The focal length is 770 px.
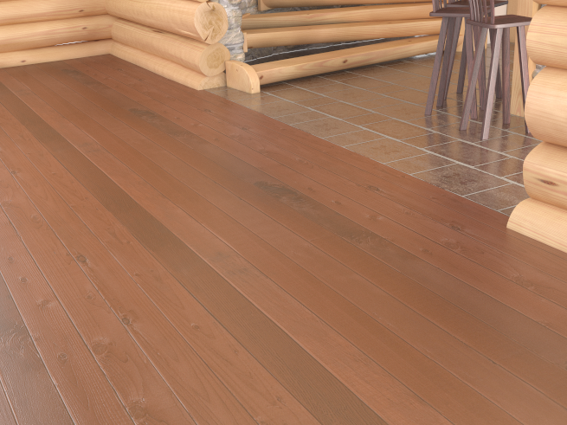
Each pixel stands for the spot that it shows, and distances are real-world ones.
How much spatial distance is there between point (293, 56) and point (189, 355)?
22.6 feet

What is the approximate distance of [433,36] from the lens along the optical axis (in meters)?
9.25

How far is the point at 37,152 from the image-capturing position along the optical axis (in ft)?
20.1

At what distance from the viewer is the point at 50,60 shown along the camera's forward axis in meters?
10.1

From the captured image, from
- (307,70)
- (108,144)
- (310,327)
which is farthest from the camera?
(307,70)

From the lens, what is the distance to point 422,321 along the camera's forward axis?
339 centimetres

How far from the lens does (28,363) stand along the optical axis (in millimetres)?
3181

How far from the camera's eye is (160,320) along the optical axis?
11.4 ft

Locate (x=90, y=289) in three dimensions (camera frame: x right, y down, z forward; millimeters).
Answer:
(-966, 386, 3801)

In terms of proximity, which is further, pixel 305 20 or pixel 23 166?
pixel 305 20

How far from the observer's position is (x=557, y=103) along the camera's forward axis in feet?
12.9

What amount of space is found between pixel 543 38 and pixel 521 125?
237 centimetres

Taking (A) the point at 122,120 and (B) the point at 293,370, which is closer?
(B) the point at 293,370

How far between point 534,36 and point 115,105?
15.2 feet

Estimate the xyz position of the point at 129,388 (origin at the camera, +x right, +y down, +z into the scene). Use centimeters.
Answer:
(-61, 69, 298)

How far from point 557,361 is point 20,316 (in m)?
2.38

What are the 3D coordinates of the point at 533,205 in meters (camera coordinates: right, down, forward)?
(1.36, -0.04, 4.25)

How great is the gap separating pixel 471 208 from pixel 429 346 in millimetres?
1613

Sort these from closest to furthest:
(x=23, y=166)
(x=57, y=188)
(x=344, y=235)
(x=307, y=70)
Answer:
(x=344, y=235), (x=57, y=188), (x=23, y=166), (x=307, y=70)

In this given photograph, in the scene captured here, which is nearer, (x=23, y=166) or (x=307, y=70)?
(x=23, y=166)

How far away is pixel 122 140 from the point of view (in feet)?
20.8

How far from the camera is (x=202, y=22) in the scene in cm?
774

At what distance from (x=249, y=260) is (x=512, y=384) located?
5.17 ft
